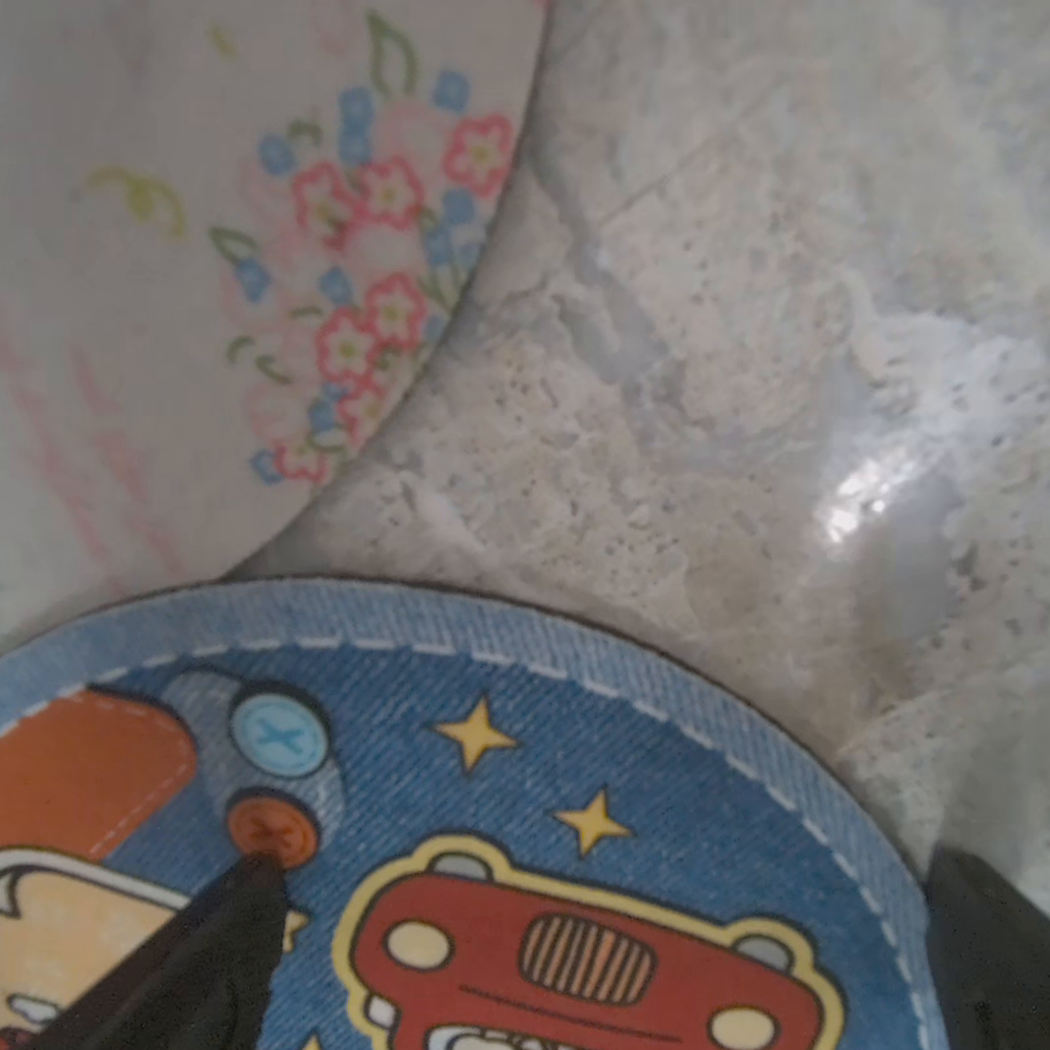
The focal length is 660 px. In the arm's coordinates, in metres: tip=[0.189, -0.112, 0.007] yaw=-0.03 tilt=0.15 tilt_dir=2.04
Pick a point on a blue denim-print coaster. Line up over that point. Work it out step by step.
Blue denim-print coaster: at (504, 801)
Where the gripper would land: (612, 869)
Gap right in the picture ≈ -0.014 m
Gap up in the picture ≈ 0.017 m
Picture right, in the arm's axes = (cos(yaw), sin(yaw)) = (cos(-0.03), sin(-0.03)) = (1.000, -0.030)
Picture up, in the arm's axes = (-sin(yaw), cos(yaw)) = (0.030, 1.000)
Move = gap right * picture right + gap up * picture up = -0.014 * (1.000, -0.030) + 0.017 * (0.030, 1.000) = (-0.013, 0.017) m
New position = tip + move = (0.189, -0.112) + (-0.013, 0.017) = (0.176, -0.095) m
Distance to move = sqrt((-0.013)^2 + 0.017^2) = 0.021 m
Lined up before moving (within 0.02 m)? 0.021 >= 0.02, so no
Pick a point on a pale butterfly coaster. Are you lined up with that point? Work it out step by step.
Pale butterfly coaster: at (43, 239)
Where the gripper would land: (612, 869)
Gap right in the picture ≈ -0.060 m
Gap up in the picture ≈ 0.079 m
Picture right, in the arm's axes = (cos(yaw), sin(yaw)) = (cos(-0.03), sin(-0.03)) = (1.000, -0.030)
Picture up, in the arm's axes = (-sin(yaw), cos(yaw)) = (0.030, 1.000)
Move = gap right * picture right + gap up * picture up = -0.060 * (1.000, -0.030) + 0.079 * (0.030, 1.000) = (-0.058, 0.081) m
New position = tip + move = (0.189, -0.112) + (-0.058, 0.081) = (0.131, -0.031) m
Distance to move = sqrt((-0.058)^2 + 0.081^2) = 0.100 m
Lined up (within 0.02 m)? 0.100 >= 0.02, so no
